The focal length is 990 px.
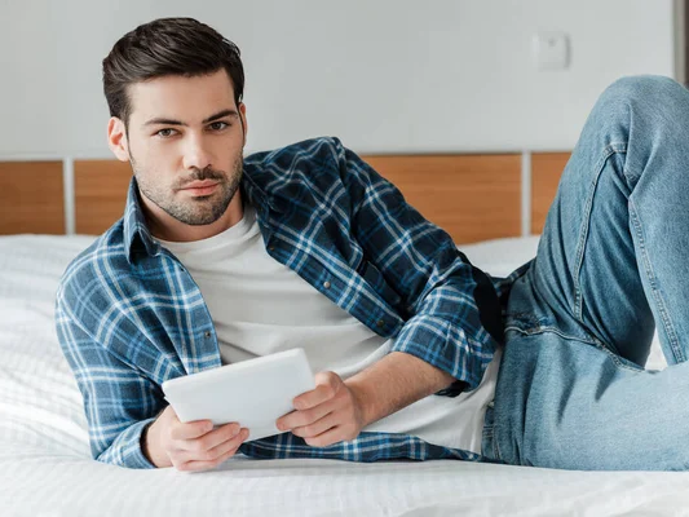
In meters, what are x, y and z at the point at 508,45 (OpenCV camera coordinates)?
(0.46, -0.60, 2.79)

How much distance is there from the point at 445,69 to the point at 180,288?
65.9 inches

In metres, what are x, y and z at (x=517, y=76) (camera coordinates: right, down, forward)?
(0.49, -0.52, 2.81)

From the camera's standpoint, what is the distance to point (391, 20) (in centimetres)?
277

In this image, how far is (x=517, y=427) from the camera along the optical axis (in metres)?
1.29

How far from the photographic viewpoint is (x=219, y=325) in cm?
134

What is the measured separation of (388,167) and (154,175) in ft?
5.18

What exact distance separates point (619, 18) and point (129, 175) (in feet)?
4.79

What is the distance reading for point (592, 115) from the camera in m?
1.36

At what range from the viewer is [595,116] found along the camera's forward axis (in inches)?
53.1

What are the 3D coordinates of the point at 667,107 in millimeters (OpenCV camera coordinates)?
(418, -195, 1274)

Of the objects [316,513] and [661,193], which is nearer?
[316,513]

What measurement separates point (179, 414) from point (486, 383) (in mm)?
500

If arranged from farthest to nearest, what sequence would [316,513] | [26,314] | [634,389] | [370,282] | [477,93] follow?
[477,93] > [26,314] > [370,282] > [634,389] > [316,513]

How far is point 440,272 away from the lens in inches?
55.9

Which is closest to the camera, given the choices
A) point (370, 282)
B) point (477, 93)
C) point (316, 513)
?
point (316, 513)

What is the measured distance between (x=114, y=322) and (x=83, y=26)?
1671 mm

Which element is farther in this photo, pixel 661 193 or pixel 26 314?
pixel 26 314

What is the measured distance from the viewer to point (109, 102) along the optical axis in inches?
54.8

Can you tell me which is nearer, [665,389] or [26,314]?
[665,389]

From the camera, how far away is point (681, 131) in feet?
4.11

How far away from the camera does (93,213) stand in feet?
9.33

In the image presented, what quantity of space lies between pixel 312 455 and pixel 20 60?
186cm
